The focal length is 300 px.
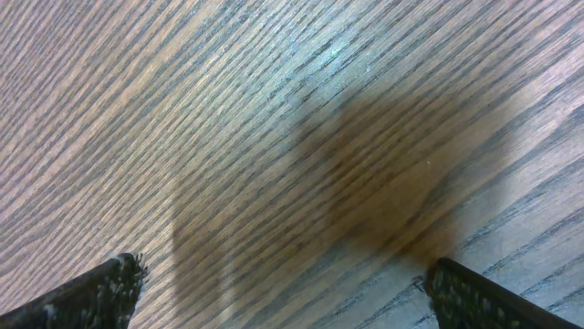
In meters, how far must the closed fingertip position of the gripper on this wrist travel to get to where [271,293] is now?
0.03

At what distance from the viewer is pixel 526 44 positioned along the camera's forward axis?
0.08 metres

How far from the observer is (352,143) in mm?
99

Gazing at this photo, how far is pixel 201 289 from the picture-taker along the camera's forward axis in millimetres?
121

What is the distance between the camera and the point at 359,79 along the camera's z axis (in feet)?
0.31

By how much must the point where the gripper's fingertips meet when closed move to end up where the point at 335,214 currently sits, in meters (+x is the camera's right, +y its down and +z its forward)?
(0.016, -0.017, 0.009)

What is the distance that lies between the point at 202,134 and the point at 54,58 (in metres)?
0.07

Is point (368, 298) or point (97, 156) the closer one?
point (368, 298)

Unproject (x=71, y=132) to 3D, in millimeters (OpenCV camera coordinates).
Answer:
(-94, -13, 126)

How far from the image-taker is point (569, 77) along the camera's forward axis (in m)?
0.08

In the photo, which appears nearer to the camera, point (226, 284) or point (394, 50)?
point (394, 50)

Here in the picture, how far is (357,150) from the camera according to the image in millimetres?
99

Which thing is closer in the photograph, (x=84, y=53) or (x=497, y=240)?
(x=497, y=240)

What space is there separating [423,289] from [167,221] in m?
0.10

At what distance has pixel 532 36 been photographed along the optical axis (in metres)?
0.08

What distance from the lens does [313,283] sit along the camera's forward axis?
4.29 inches

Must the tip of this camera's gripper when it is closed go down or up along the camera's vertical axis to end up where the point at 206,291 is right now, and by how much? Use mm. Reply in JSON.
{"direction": "down", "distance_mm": 17}

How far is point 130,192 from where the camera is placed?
123 millimetres

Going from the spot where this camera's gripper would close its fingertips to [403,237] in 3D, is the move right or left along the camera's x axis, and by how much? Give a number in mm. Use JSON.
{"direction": "right", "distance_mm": 38}

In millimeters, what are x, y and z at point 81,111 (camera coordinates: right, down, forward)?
(-88, -22, 124)

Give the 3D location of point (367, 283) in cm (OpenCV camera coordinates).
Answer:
(2.7, 4.2, 10.4)

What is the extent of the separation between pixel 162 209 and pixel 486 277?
0.12 m

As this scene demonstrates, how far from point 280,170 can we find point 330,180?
18 mm

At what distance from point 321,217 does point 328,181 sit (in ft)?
0.04

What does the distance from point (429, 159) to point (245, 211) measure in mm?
66
